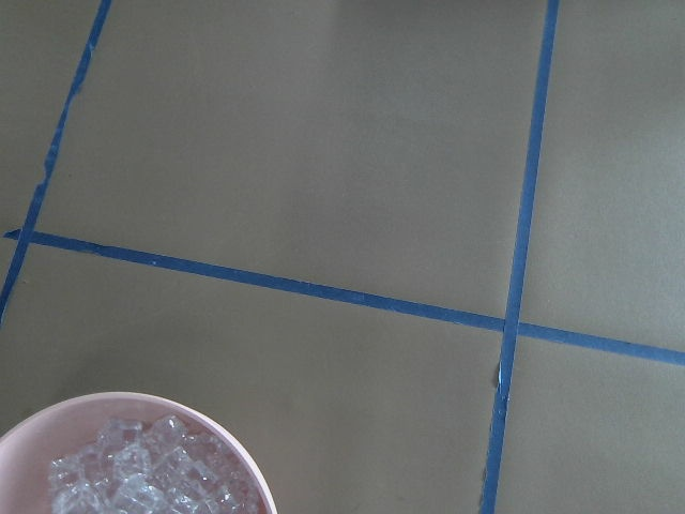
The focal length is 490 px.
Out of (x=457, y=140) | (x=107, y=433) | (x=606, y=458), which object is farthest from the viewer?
(x=457, y=140)

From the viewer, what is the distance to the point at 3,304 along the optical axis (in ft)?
1.320

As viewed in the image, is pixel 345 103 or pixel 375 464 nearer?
pixel 375 464

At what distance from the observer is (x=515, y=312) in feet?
1.278

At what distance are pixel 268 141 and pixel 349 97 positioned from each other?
8.1cm

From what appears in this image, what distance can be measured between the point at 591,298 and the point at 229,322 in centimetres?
28.7

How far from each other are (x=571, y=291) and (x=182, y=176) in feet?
1.092

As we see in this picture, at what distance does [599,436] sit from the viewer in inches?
14.54

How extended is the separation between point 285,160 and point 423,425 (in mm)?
242

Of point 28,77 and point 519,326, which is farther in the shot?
point 28,77

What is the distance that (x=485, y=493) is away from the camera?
363 mm

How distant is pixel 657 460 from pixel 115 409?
387 mm

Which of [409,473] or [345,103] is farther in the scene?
[345,103]

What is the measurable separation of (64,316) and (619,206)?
0.460 meters

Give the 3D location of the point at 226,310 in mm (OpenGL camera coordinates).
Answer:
(-94, -44, -396)

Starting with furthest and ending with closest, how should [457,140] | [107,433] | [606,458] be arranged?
1. [457,140]
2. [606,458]
3. [107,433]

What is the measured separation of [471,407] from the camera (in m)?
0.376

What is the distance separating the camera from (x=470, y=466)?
367mm

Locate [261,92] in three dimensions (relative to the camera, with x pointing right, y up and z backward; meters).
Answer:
(-0.072, 0.143, -0.436)

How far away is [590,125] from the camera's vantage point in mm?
421

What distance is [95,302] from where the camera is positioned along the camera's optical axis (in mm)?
401

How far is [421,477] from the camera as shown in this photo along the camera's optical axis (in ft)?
1.203

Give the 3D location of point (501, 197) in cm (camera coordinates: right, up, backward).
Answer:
(13.0, 4.8, -40.9)
